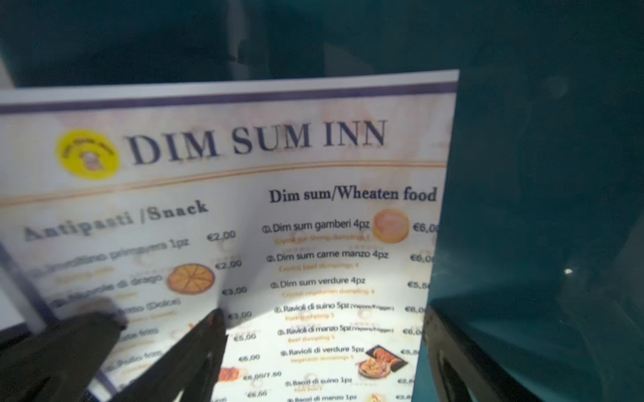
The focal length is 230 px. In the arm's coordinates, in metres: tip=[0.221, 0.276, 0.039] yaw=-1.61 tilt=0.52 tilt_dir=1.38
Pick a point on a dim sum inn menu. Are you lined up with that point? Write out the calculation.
Dim sum inn menu: at (251, 198)
Spot straight below the gripper: (330, 315)
Gap right in the image ≈ -0.022 m
Gap up in the image ≈ 0.053 m
Image right, in the arm's axes = (cos(yaw), sin(yaw)) = (cos(-1.61), sin(-1.61)) = (-0.039, -0.999)
Image up, in the arm's axes = (-sin(yaw), cos(yaw)) = (0.999, -0.039)
Move = gap right × image right + gap up × image up = -0.022 × (-0.039, -0.999) + 0.053 × (0.999, -0.039) = (0.054, 0.020) m
Target = tip + move = (0.221, 0.276) + (0.054, 0.020) = (0.275, 0.296) m
Distance to move = √(0.054² + 0.020²) = 0.058 m
Lined up (within 0.02 m)? 0.058 ≥ 0.02, so no
